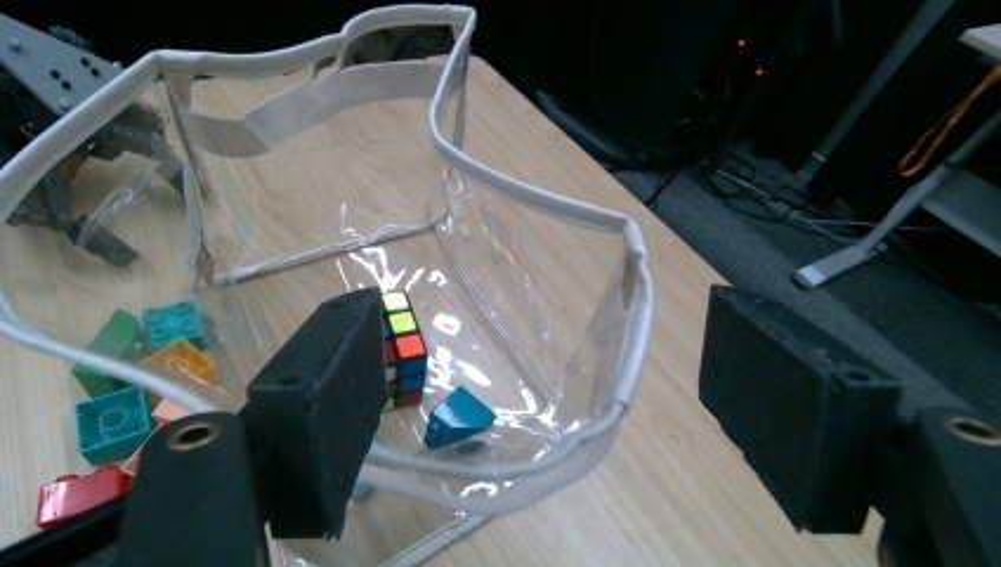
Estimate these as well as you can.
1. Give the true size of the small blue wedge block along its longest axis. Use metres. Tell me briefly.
About 0.044 m.
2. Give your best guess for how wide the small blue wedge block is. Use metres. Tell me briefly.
Somewhere near 0.028 m.
